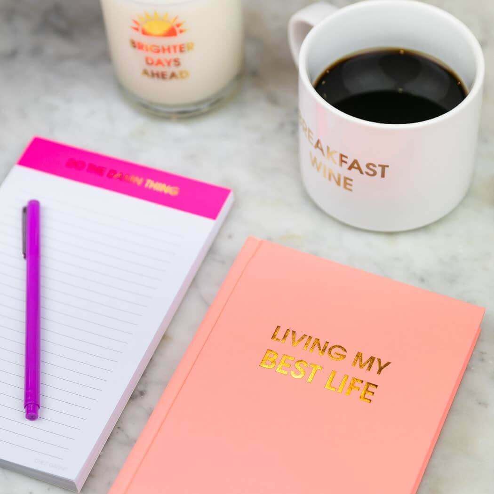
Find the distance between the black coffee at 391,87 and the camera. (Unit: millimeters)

About 677 millimeters from the camera.

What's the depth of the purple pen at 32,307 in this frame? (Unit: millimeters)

658 millimeters from the camera.

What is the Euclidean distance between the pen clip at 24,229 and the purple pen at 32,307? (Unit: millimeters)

The distance is about 58 millimeters.

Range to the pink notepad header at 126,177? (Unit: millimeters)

Its depth is about 718 millimeters.

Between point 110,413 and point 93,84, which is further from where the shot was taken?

Farther: point 93,84

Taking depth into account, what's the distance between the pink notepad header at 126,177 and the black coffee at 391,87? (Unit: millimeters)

I'd say 168 millimeters.

